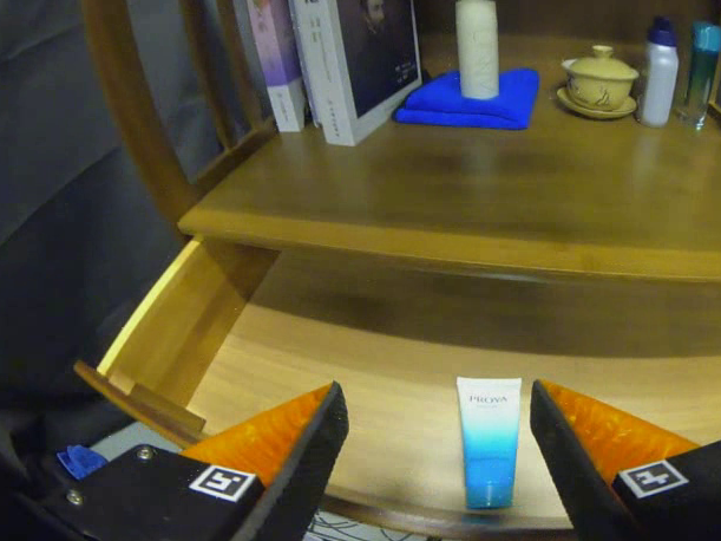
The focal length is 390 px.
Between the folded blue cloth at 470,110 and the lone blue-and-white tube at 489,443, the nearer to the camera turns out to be the lone blue-and-white tube.
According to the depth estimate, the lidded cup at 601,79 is 10.2 inches from the camera.
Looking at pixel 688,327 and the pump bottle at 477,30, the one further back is the pump bottle at 477,30.
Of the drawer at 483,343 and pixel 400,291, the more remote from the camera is pixel 400,291.
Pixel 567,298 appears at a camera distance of 11.9 inches.
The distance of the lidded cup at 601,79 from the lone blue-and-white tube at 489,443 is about 14.3 inches.
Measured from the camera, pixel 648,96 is 10.1 inches away.
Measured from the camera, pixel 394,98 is 14.5 inches away.
